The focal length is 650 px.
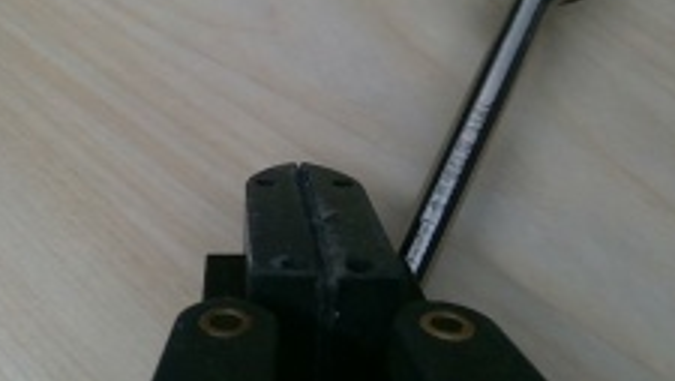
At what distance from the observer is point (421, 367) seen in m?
0.064

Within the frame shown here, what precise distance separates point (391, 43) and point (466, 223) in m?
0.038

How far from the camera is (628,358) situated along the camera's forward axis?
0.116 meters

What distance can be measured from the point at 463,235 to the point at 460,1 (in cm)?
4.7

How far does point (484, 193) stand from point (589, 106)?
26 millimetres

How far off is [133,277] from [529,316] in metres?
0.071

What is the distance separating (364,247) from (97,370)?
0.065 metres

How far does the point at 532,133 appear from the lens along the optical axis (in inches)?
4.98

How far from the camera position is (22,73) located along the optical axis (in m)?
0.131

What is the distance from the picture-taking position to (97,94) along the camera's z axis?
0.424ft

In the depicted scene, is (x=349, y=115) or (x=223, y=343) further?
(x=349, y=115)

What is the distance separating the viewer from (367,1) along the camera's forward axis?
0.134 m

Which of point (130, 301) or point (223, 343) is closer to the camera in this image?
point (223, 343)

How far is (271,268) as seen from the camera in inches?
2.97

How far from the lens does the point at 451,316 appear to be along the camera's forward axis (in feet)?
0.239

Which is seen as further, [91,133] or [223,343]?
[91,133]

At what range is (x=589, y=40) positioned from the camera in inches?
5.17

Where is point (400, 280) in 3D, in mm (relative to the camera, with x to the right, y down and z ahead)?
(7, 10, 75)

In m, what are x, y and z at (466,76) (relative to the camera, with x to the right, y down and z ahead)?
(0.024, -0.022, 0.129)

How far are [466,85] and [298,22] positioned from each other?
0.035 m

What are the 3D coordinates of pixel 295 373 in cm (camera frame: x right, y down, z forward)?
(-0.5, 2.1, 7.6)
